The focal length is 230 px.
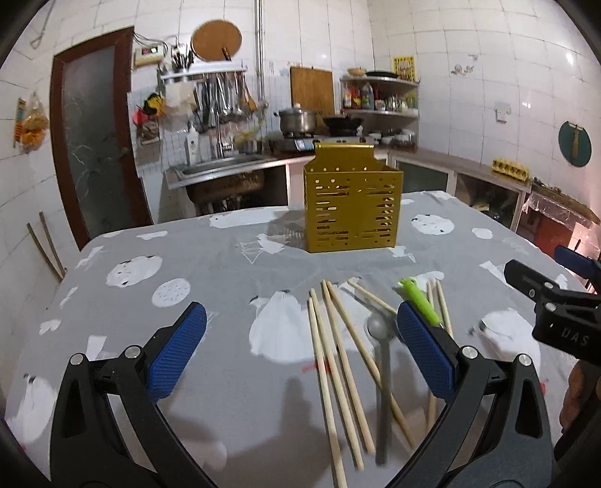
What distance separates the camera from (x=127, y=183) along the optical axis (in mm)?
1190

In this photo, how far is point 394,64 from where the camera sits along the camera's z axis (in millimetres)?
1691

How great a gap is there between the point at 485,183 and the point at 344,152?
169.8cm

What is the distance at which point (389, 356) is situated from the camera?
0.194 meters

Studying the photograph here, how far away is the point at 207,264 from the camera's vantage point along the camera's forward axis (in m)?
0.348

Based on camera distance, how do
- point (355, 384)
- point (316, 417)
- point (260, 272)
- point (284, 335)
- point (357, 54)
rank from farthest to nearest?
point (357, 54)
point (260, 272)
point (284, 335)
point (355, 384)
point (316, 417)

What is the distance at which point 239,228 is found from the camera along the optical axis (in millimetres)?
453

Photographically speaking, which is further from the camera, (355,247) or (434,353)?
(355,247)

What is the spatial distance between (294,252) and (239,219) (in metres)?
0.181

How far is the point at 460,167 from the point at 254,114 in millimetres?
1437

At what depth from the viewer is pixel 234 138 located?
1445 millimetres

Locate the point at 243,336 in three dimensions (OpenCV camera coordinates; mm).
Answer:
(-61, 104, 228)

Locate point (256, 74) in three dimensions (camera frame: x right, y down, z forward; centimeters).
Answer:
(-32.0, -119.5, 135.2)

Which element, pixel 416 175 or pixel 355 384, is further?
pixel 416 175

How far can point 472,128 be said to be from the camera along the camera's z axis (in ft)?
4.474

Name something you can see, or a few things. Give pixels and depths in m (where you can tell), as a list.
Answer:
- green handle (419, 300)
- sink (222, 169): 1.022 m
- gold perforated utensil holder (353, 210): 0.342 m
- grey cloth (210, 262): 0.349 m
- door (89, 149)
- grey spoon (381, 338): 0.215 m

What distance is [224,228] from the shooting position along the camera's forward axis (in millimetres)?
455

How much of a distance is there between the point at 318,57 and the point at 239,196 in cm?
143.6
